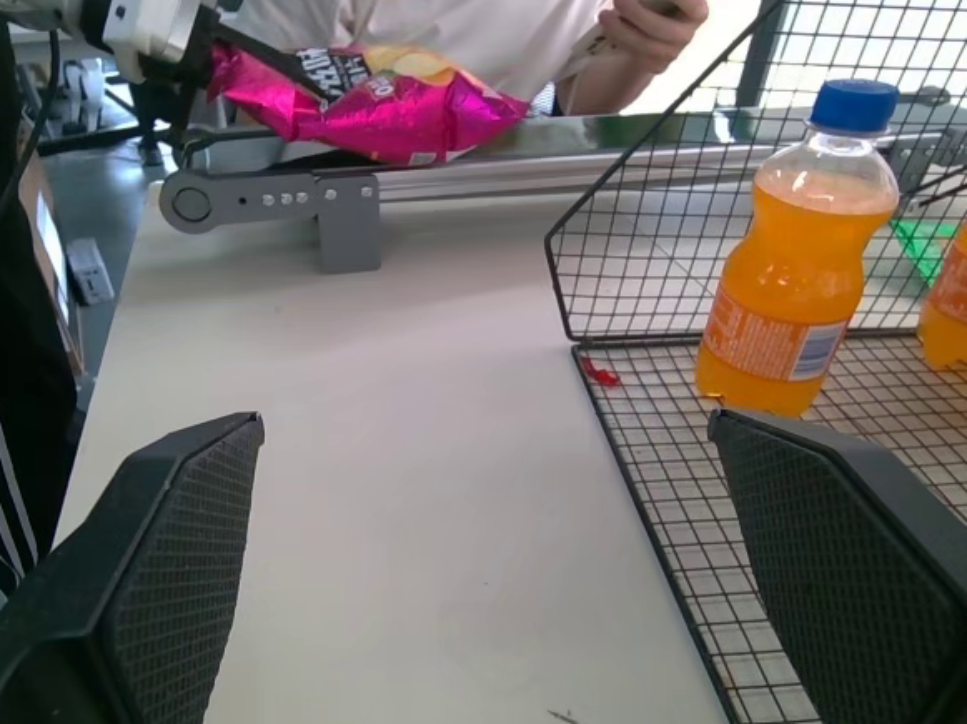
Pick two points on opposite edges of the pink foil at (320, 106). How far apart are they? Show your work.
Physical span ≈ 18.7 cm
Edges: (210, 94), (507, 128)
Span in pixels = √((507 − 210)² + (128 − 94)²) = 299 px
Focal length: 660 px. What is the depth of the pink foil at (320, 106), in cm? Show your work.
Depth = focal length × physical span / span in pixels = 660 × 18.7 / 299 = 41.3 cm
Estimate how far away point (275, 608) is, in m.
0.253
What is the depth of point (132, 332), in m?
0.413
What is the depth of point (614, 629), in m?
0.246
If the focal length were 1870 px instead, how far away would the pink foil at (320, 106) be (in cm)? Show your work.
Depth = focal length × physical span / span in pixels = 1870 × 18.7 / 299 = 117.0 cm
